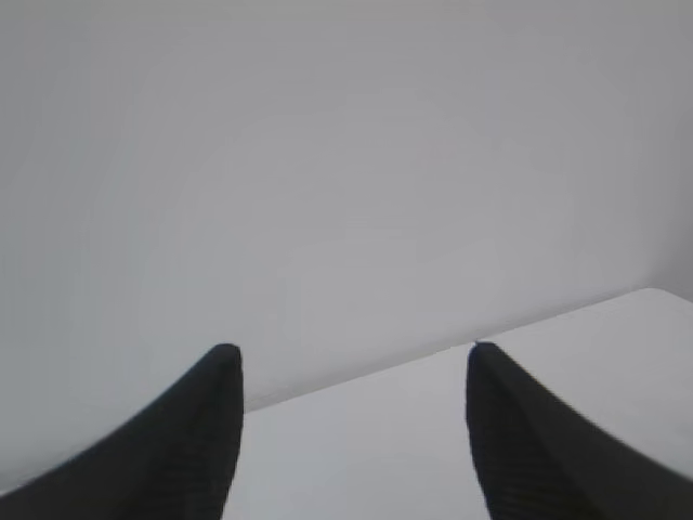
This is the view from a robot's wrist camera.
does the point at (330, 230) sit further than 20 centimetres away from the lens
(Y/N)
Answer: Y
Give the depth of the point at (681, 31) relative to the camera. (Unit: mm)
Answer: 640
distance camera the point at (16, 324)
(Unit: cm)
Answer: 42.3
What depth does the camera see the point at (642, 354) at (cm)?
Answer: 68.7
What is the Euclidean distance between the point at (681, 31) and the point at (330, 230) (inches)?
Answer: 19.4
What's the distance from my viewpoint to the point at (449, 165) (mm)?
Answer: 559
